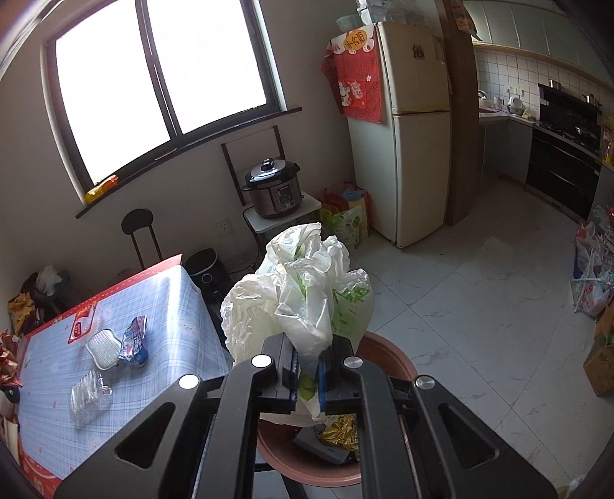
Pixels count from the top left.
**Question:** After rotating the image a quarter turn to the right, would the rice cooker at pixel (271, 184) sit above or below the small black stool at pixel (139, 219)?
**Answer:** Below

**Question:** From the camera, which is not to the left of the other, the rice cooker at pixel (271, 184) or the small black stool at pixel (139, 219)?
**Answer:** The rice cooker

**Question:** Does the cream fridge at pixel (401, 154) appear somewhere other than right of the photo's centre?
**Answer:** No

